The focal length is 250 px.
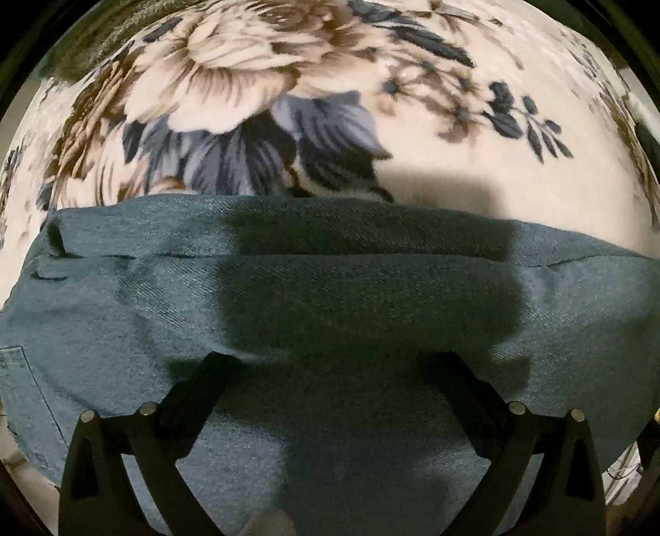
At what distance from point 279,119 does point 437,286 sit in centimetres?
10.9

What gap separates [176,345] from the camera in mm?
90

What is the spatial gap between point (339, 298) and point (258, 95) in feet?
0.396

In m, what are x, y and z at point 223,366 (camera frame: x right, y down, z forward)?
(-0.043, 0.036, 0.091)

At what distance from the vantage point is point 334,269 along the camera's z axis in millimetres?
82

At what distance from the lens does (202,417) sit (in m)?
0.072

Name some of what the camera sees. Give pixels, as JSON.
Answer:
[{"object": "floral blanket", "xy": [454, 165]}]

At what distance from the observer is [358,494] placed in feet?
0.280

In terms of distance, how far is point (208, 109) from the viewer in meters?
0.111

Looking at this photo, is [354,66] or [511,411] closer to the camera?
[511,411]

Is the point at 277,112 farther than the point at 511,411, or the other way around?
the point at 277,112

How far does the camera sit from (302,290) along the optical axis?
8.1 centimetres

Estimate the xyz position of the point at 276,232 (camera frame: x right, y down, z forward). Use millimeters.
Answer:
(-20, -16, 89)

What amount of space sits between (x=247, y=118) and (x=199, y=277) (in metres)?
0.090

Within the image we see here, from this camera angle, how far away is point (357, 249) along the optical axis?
8.9 cm

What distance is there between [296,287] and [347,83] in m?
0.114

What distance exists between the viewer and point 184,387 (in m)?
0.072
